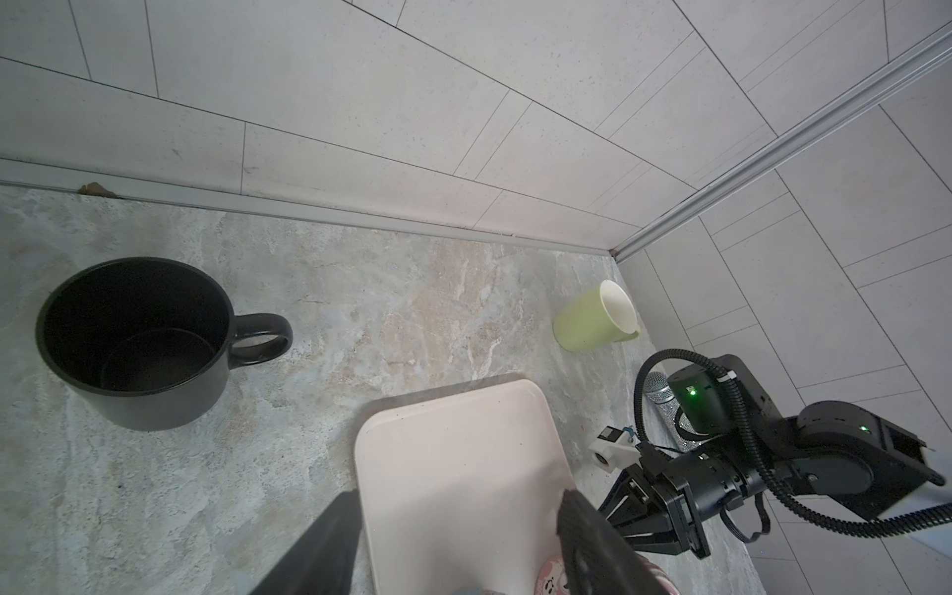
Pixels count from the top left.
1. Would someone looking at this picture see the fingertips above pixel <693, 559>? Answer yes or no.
Yes
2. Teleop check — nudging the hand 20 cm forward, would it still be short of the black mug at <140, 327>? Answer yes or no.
No
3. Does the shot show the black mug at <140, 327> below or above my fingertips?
Above
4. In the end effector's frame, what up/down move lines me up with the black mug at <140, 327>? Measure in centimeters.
3.2 down
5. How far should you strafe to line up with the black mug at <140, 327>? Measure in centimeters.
23.8 to the left
